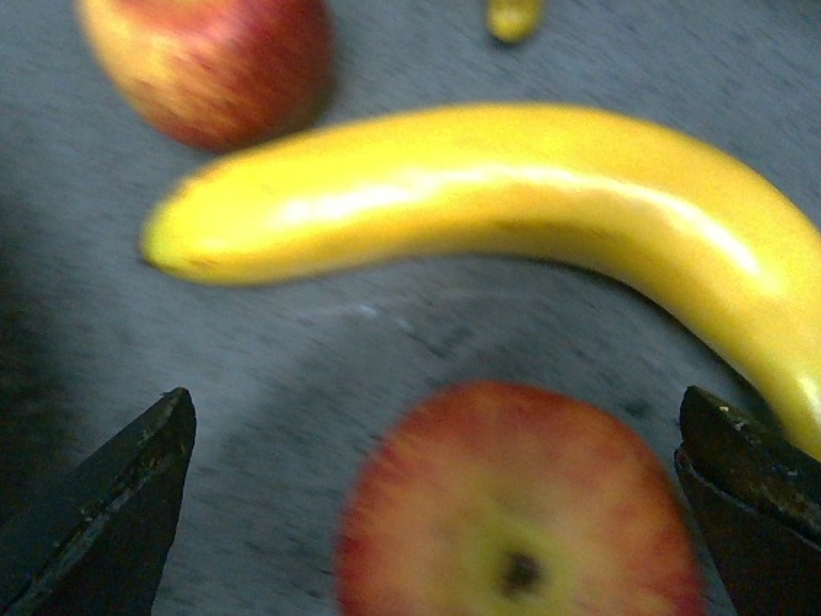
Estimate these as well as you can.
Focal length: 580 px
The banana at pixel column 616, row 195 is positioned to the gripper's right.
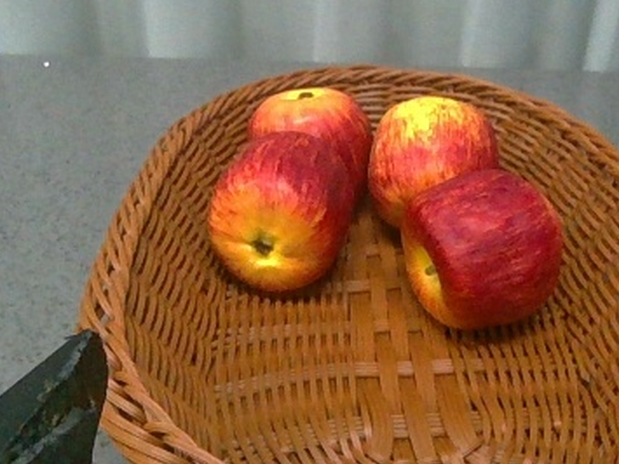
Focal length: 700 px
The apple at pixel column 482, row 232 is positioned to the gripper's right.
